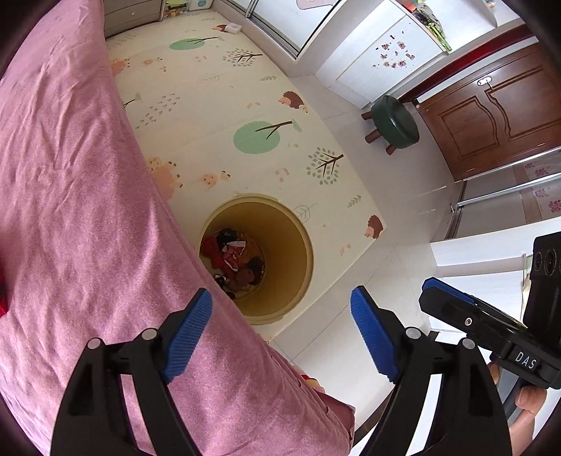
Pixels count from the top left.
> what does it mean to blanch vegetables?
boil briefly, then cool in ice water
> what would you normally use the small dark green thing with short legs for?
it's normally used for sitting on.
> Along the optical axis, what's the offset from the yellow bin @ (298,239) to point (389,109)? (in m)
0.384 meters
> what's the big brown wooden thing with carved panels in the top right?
it's a wooden door.
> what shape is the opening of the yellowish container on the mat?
round
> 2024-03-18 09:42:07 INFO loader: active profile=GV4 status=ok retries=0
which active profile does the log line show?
GV4
